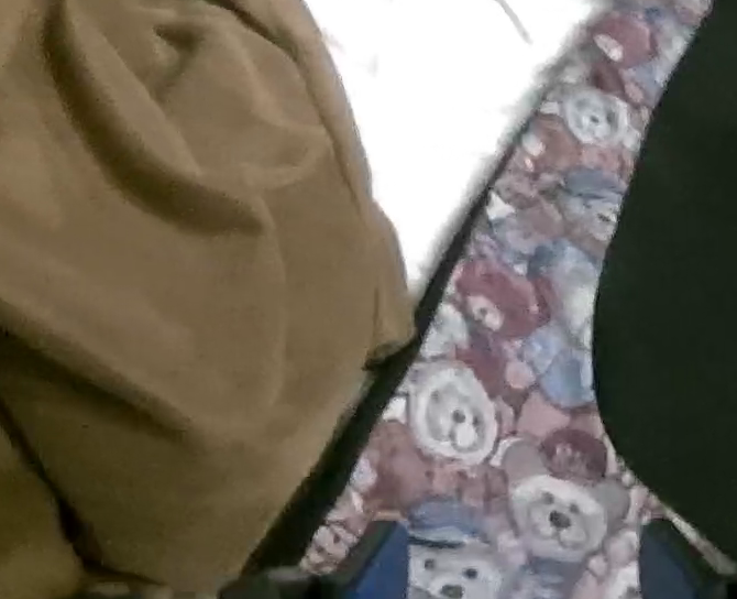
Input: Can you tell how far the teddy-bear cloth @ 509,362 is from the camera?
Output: ~12.5 in
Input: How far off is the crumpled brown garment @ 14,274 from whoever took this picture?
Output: ~8.1 in
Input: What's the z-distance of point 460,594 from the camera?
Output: ~10.5 in
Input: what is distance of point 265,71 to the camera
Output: ~12.7 in
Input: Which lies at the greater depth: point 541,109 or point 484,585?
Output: Point 541,109
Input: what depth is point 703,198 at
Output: ~15.0 in
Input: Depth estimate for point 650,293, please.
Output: ~13.6 in
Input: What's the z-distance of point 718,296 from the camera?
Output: ~13.7 in
